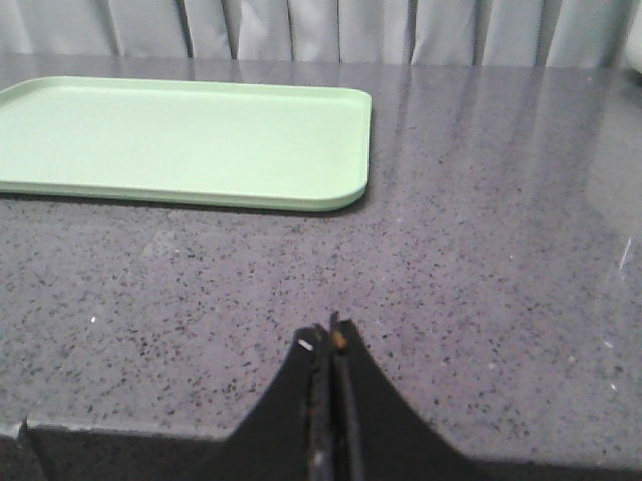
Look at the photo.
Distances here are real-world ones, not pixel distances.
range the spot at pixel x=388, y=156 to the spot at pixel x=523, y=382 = 24 centimetres
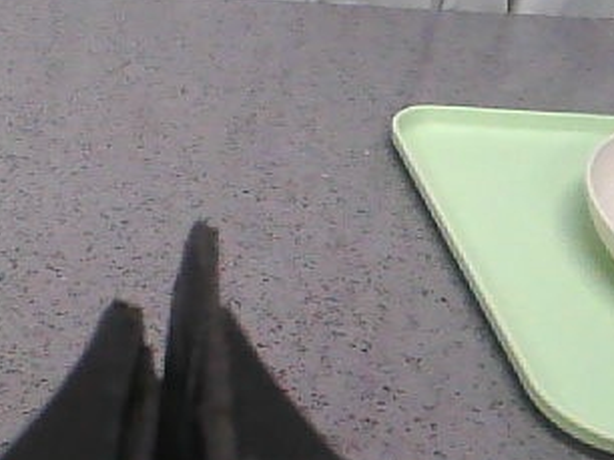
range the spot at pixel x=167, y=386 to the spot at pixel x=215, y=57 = 55 centimetres
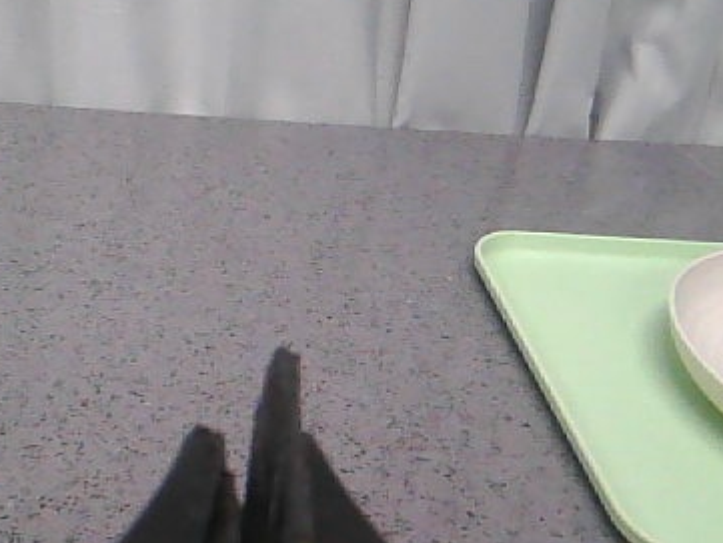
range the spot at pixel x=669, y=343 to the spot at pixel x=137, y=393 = 28 centimetres
